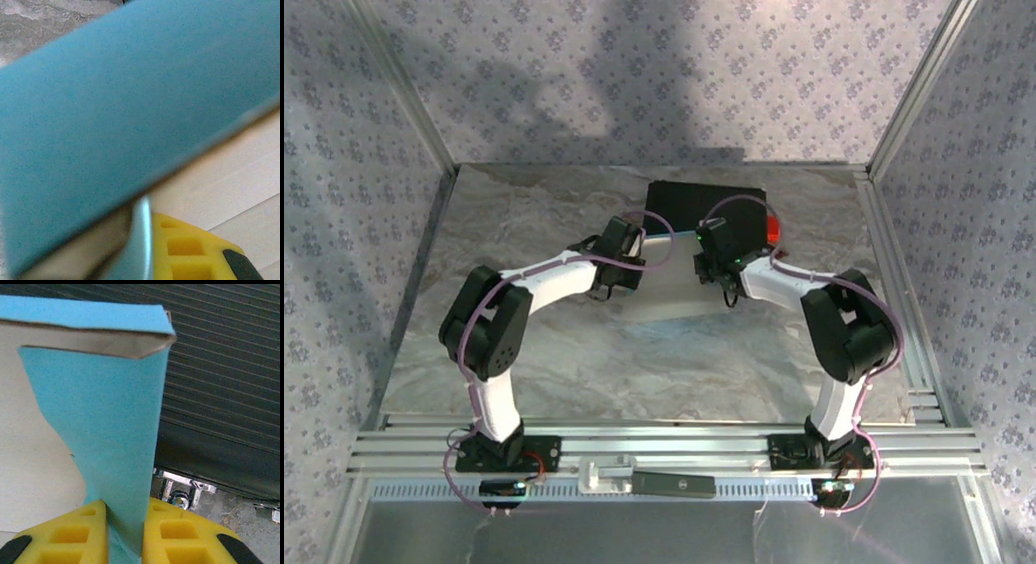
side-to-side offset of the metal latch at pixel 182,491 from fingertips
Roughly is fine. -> right by 3 centimeters
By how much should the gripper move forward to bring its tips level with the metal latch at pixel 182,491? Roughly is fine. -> about 2 centimeters
